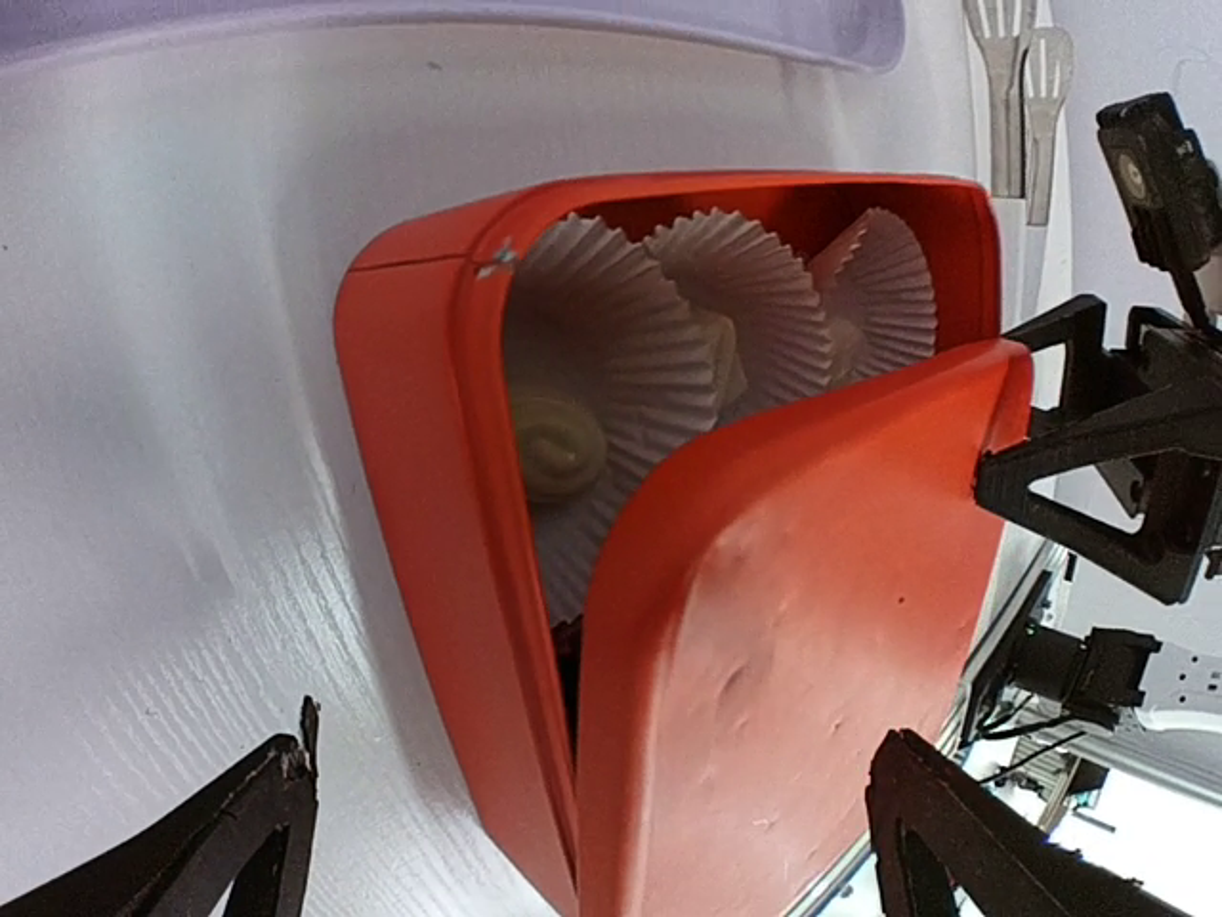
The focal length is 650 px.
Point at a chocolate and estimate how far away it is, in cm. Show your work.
Position in the image: (560, 444)
Edge pixels: (553, 396), (572, 500)
Span in the image = √((572 − 553)² + (500 − 396)²) = 106 px
Real span ≈ 2.3 cm
Depth = focal length × real span / span in the image = 650 × 2.3 / 106 = 14.1 cm
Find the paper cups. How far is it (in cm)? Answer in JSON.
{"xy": [629, 337], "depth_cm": 13.5}
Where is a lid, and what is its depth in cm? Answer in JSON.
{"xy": [802, 631], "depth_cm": 10.9}
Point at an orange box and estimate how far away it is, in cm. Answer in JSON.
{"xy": [411, 497], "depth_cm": 10.8}
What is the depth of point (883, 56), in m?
0.203
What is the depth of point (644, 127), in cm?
15.1
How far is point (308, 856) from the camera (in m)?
0.087
